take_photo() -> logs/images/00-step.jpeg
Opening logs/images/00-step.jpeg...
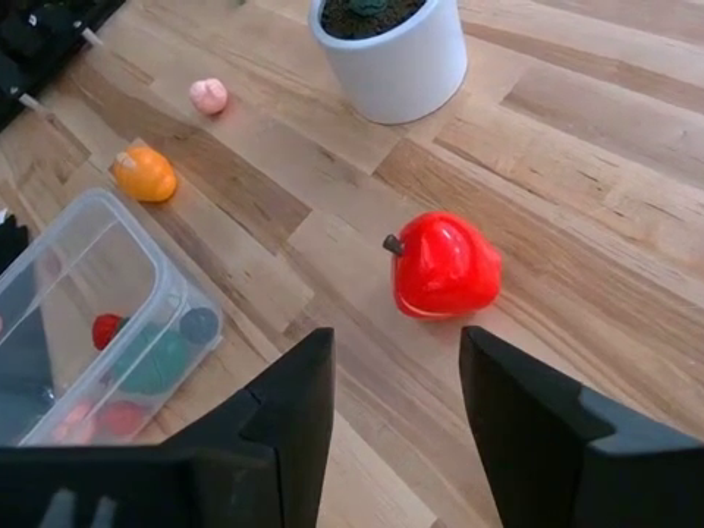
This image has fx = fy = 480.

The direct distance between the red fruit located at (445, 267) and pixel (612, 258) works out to 98 mm.
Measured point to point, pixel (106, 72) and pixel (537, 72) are 476 mm apart.
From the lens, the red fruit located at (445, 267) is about 238 mm away.
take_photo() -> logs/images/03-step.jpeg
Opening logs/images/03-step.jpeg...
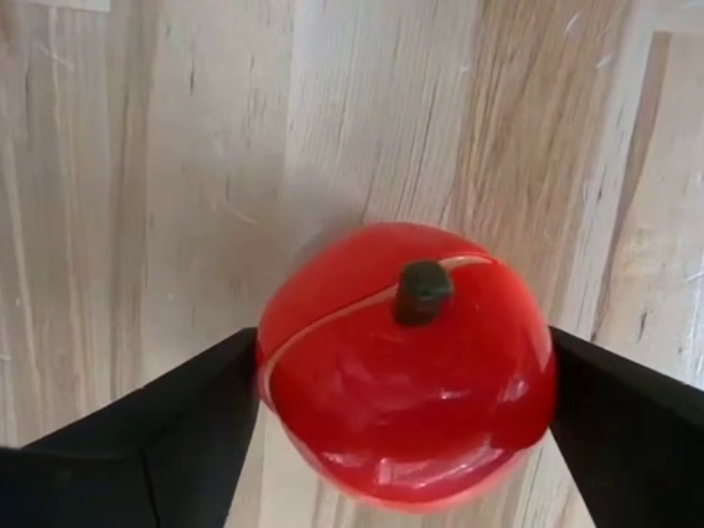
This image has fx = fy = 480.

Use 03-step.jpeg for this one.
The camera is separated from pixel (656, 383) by 74 mm.
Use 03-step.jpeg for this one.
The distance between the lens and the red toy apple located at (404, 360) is 83 mm.
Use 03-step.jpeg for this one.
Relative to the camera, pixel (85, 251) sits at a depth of 126 mm.
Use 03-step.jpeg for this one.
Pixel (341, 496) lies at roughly 140 mm from the camera.
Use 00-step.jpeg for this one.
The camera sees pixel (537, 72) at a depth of 324 mm.
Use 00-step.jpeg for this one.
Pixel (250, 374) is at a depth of 313 mm.
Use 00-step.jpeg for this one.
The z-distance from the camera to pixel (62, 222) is 313 mm.
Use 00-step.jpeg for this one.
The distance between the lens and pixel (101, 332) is 348 mm.
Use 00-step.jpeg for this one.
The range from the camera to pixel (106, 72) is 547 mm.
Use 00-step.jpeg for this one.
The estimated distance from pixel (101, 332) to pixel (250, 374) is 123 mm.
